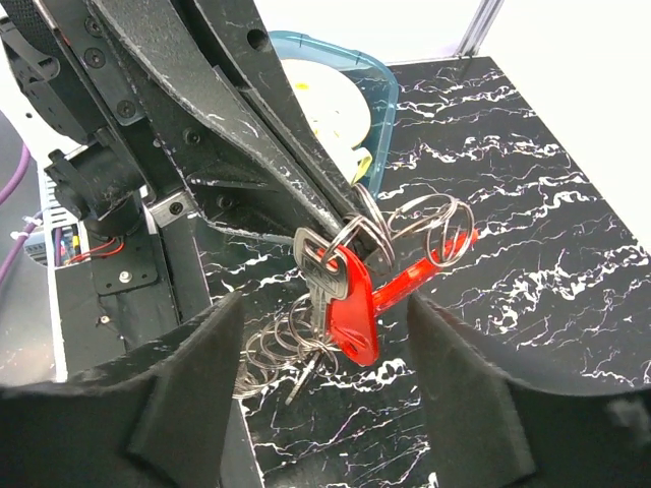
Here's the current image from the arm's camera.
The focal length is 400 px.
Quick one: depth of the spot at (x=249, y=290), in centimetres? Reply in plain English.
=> In camera coordinates, the spot at (x=249, y=290) has a depth of 50.7 centimetres.
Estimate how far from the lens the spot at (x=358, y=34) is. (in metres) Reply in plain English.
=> From the viewpoint of this photo, the spot at (x=358, y=34) is 0.769 metres away.
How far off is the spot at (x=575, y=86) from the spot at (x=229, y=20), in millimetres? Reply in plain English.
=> The distance separating the spot at (x=229, y=20) and the spot at (x=575, y=86) is roughly 796 millimetres.
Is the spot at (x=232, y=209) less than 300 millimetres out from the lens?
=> Yes.
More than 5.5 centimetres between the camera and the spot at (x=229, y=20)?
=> Yes.
